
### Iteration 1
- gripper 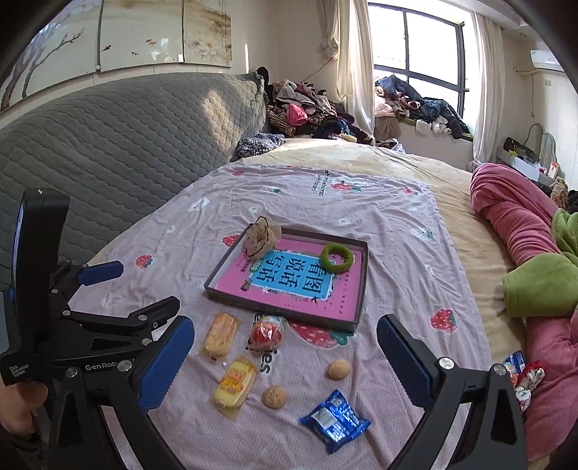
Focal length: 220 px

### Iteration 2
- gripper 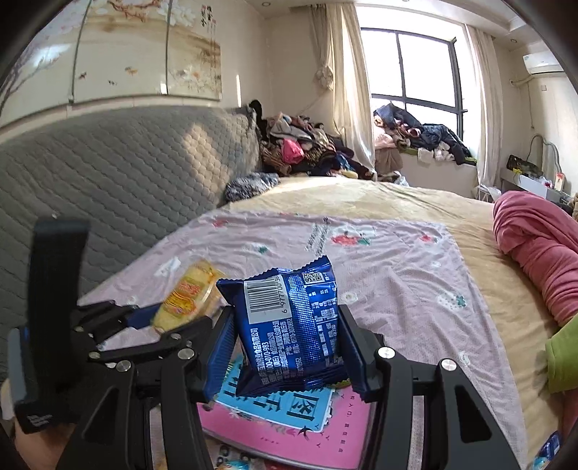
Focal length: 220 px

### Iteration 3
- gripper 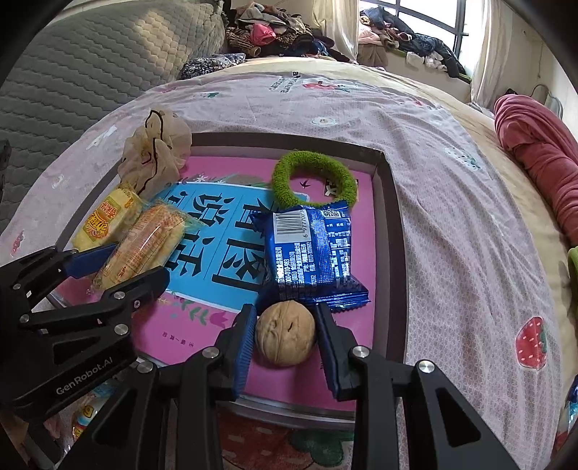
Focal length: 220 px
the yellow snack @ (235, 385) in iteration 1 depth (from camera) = 26.3 centimeters.
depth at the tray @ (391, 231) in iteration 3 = 14.9 centimeters.
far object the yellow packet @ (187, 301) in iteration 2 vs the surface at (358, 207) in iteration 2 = The surface at (358, 207) in iteration 2.
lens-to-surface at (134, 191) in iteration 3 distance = 17.2 centimeters.
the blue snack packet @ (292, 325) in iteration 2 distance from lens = 10.4 centimeters.
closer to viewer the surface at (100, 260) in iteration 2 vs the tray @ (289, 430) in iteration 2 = The tray @ (289, 430) in iteration 2.
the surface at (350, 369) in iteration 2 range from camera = 8.0 centimeters.
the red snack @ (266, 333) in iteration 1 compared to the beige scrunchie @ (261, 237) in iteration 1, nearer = The red snack.
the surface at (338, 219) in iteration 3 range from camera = 13.8 centimeters.
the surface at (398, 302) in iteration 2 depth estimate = 39.7 centimeters.
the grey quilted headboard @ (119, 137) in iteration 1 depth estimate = 55.8 centimeters.
